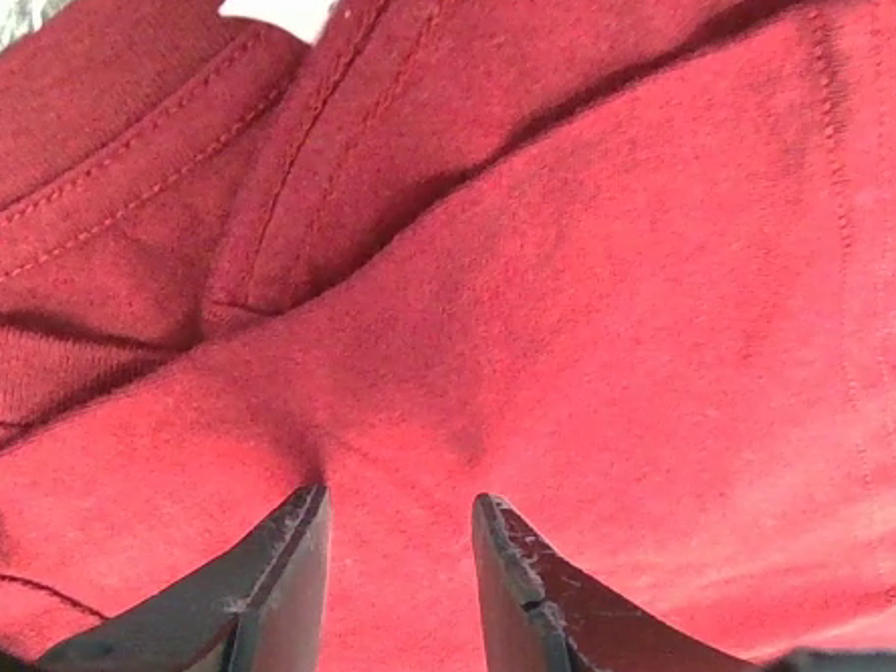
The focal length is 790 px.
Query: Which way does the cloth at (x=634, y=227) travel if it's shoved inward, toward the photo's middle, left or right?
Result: left
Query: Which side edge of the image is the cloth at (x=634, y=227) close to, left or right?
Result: right
